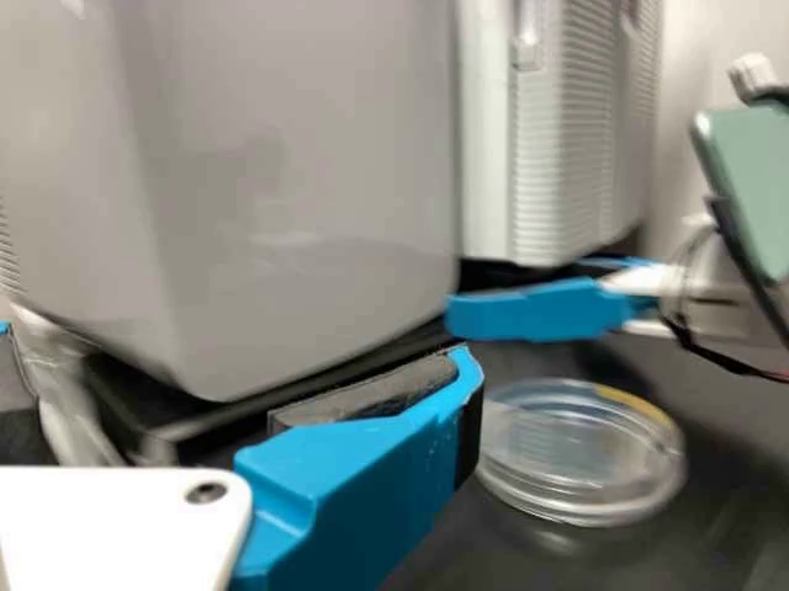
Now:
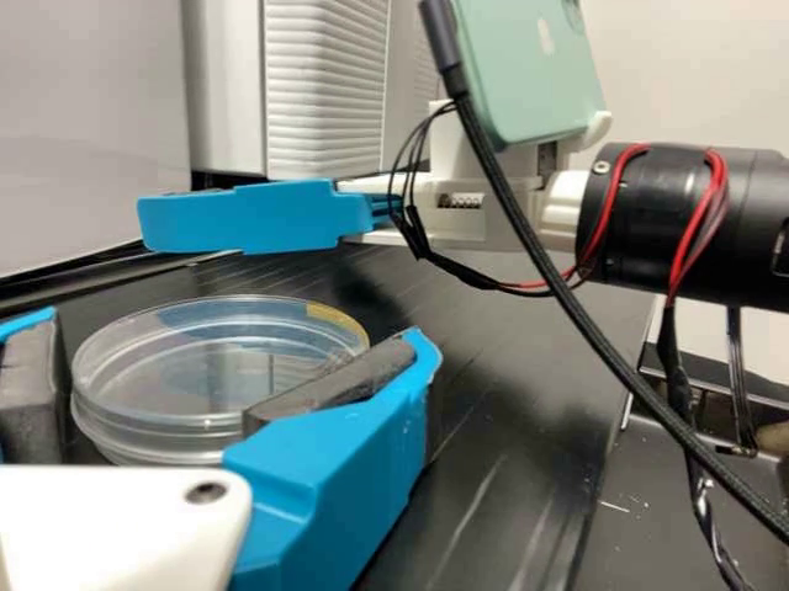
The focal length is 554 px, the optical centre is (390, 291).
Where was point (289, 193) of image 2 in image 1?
[566, 295]
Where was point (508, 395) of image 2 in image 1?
[779, 468]
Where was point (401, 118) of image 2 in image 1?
[622, 191]
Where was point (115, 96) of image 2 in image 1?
[413, 216]
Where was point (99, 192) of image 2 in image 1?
[402, 287]
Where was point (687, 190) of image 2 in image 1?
out of view
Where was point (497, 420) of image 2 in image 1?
[772, 488]
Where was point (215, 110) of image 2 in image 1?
[470, 210]
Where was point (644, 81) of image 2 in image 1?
out of view
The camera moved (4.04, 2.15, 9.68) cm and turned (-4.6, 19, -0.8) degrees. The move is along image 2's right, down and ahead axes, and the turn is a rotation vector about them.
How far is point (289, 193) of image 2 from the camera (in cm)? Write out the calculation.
In image 1: (566, 295)
Lens distortion: small
Corrected for the turn = (566, 295) rotated by (4.6, -19, 0.8) degrees = (377, 252)
Disparity in x = 377 - 289 = 88 px
Pixels from centre = 377 - 390 = -13 px
Depth = (focal length * move right - pixels from centre * move ahead) / disparity = (554 * 4.04 - (-13) * 9.68) / 88 = (2238.16 - (-125.84)) / 88 = 2364 / 88 = 26.9 cm
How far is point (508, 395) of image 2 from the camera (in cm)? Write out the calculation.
In image 1: (779, 468)
Lens distortion: small
Corrected for the turn = (779, 468) rotated by (4.6, -19, 0.8) degrees = (543, 401)
Disparity in x = 543 - 508 = 35 px
Pixels from centre = 543 - 390 = 153 px
Depth = (focal length * move right - pixels from centre * move ahead) / disparity = (554 * 4.04 - 153 * 9.68) / 35 = (2238.16 - 1481.04) / 35 = 757.12 / 35 = 21.6 cm
